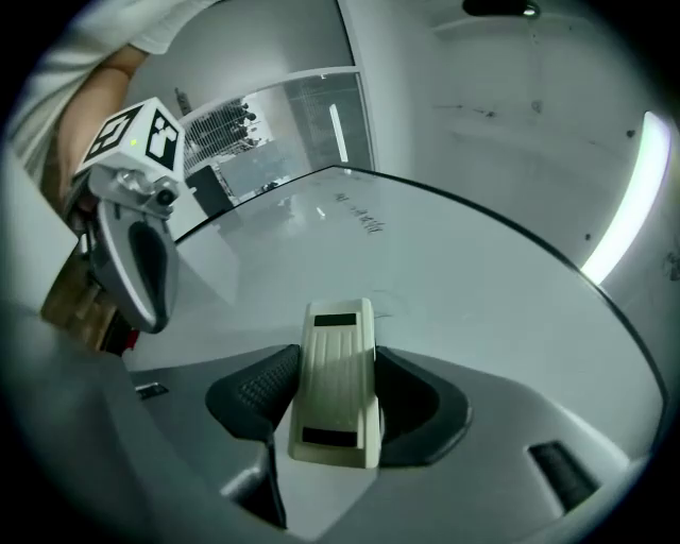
In this picture, how far from the camera is the eraser seen at (x=338, y=381)? 8.7 cm
Tell me the distance between the eraser seen at (x=338, y=381) and the point at (x=284, y=197). 55.9 cm
depth of the point at (x=475, y=219) relative to the point at (x=326, y=320), how much more 10.1 cm
The point at (x=356, y=261) — depth? 20.6 cm
